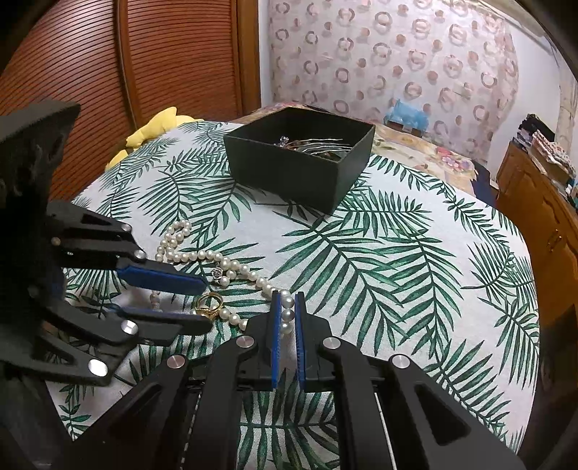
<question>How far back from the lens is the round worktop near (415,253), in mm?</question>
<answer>The round worktop near (415,253) sits about 173 mm away.</answer>
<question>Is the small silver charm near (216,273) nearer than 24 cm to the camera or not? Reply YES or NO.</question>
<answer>YES.</answer>
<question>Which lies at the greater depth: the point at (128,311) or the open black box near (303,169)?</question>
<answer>My answer is the open black box near (303,169).</answer>
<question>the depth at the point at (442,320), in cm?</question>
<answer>Depth: 13.1 cm.</answer>
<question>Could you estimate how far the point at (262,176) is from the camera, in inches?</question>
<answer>Approximately 8.5 in.</answer>
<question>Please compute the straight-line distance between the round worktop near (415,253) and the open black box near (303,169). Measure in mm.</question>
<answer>They're about 122 mm apart.</answer>
